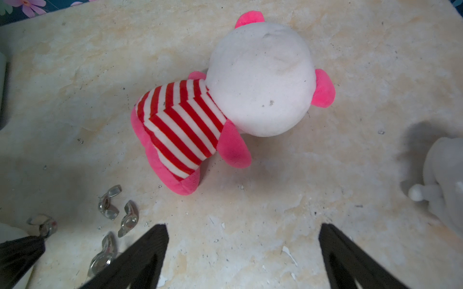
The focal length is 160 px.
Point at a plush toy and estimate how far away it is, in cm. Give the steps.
Location: (256, 92)
Edges: (149, 162), (306, 45)
Size in pixels = √((306 - 149)² + (162 - 45)²) = 196 px
True size ≈ 17.0 cm
Distance = focal length · true size / size in pixels = 160 · 17.0 / 196 = 13.9 cm
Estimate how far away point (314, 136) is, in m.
0.196
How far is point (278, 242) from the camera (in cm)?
17.0
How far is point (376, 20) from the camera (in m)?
0.234
